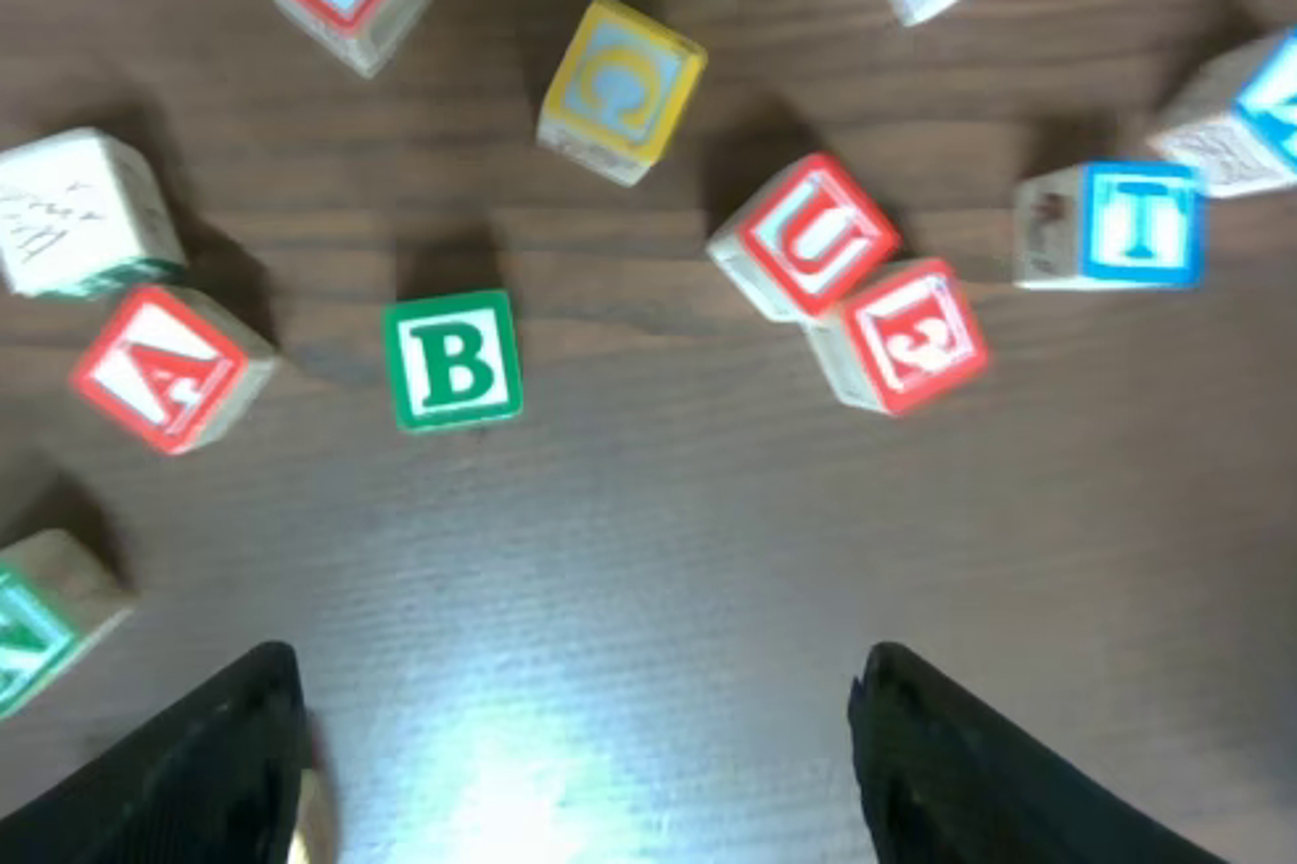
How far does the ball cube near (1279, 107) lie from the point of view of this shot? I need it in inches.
approximately 8.5 in
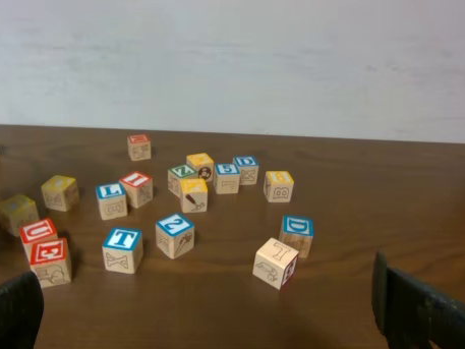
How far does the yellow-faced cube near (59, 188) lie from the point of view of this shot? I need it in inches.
approximately 15.1 in
